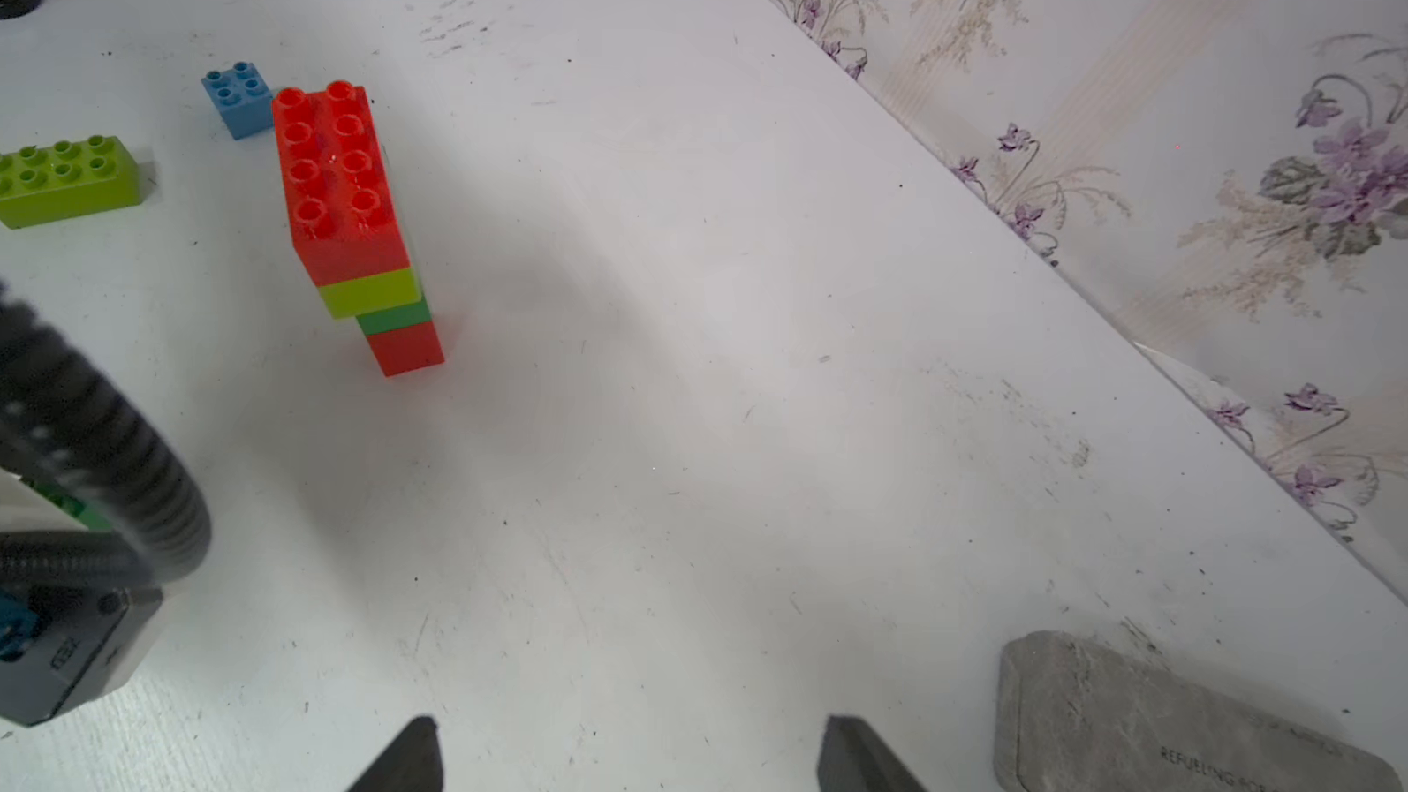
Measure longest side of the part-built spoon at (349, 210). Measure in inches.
5.1
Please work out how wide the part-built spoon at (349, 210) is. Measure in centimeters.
3.3
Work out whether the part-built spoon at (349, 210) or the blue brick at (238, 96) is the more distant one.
blue brick
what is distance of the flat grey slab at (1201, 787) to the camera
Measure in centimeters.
25.1
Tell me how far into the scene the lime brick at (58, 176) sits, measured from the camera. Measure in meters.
0.318
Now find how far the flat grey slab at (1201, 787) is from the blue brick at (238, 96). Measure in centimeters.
59.0
